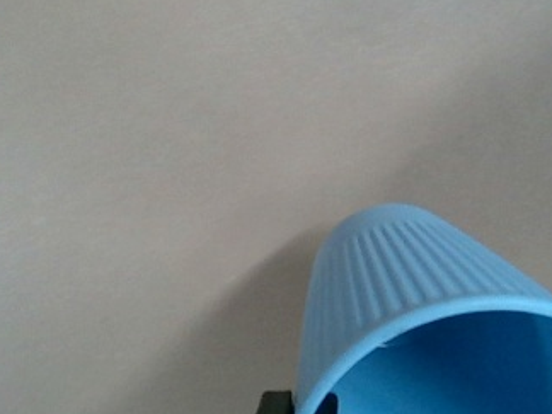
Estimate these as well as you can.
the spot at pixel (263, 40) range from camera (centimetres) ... 27
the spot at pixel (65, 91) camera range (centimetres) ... 27
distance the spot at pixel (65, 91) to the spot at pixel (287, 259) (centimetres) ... 11
